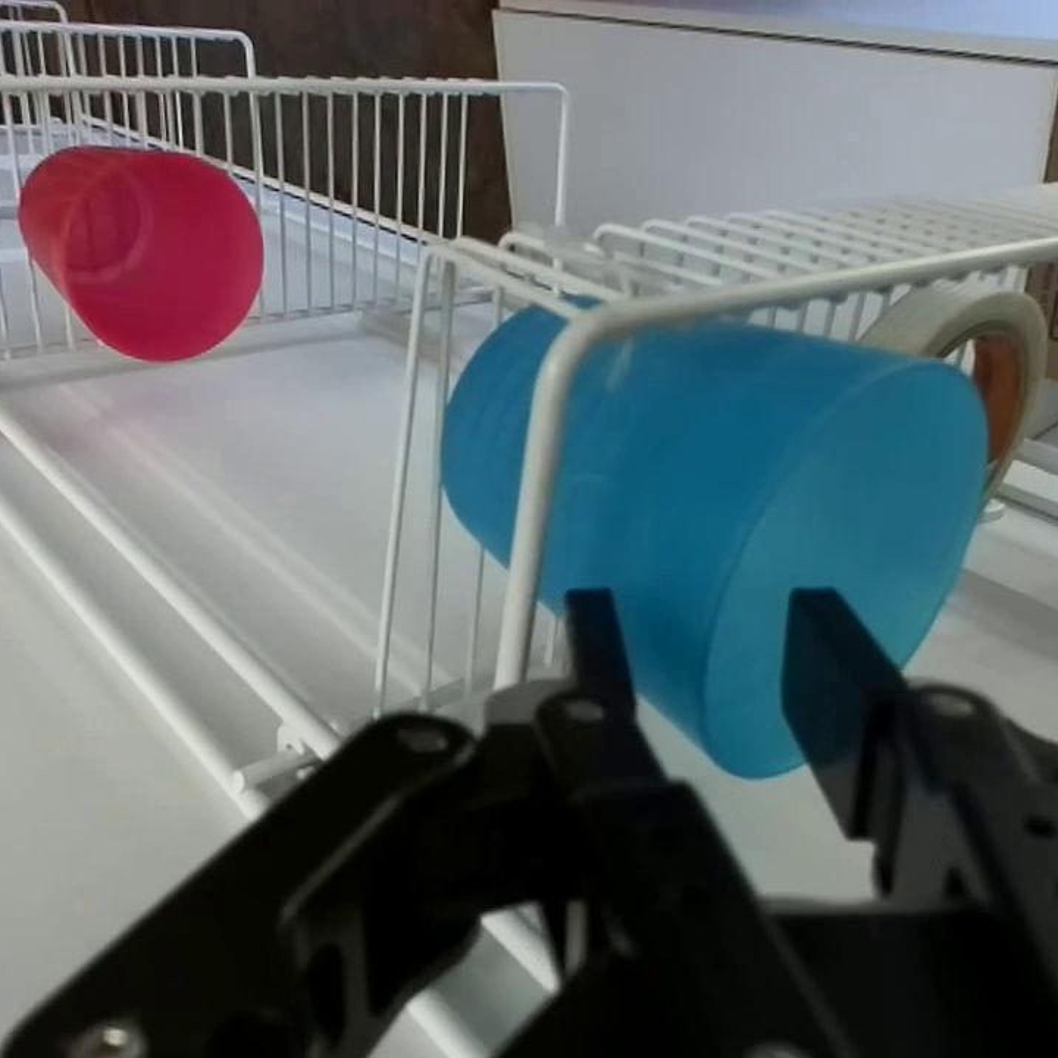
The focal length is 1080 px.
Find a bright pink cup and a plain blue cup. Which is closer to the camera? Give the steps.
Bright pink cup: pixel (137, 222), depth ≈ 42.0 cm
Plain blue cup: pixel (772, 450), depth ≈ 17.6 cm
Depths: 17.6 < 42.0
Answer: plain blue cup
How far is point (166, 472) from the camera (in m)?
0.436
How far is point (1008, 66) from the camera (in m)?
0.924
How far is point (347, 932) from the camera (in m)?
0.098
